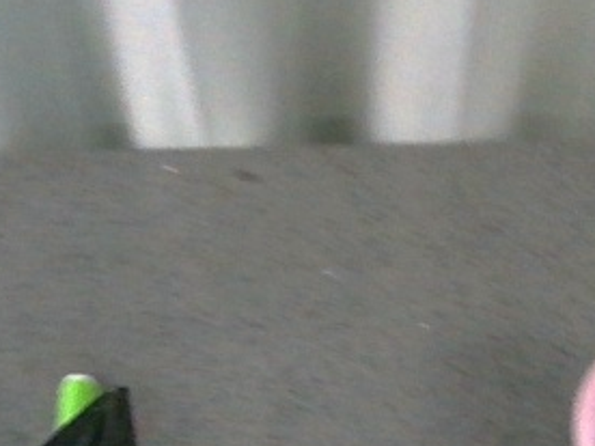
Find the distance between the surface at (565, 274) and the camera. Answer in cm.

That's 46.5 centimeters.

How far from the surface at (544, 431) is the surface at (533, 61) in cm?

I get 21.4 centimeters.

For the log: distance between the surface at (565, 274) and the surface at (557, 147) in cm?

Approximately 11.9 centimeters.

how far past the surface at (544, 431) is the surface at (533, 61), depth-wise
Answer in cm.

Roughly 10.2 centimeters farther from the camera.

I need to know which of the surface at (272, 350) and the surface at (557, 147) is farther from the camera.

The surface at (557, 147), by depth.

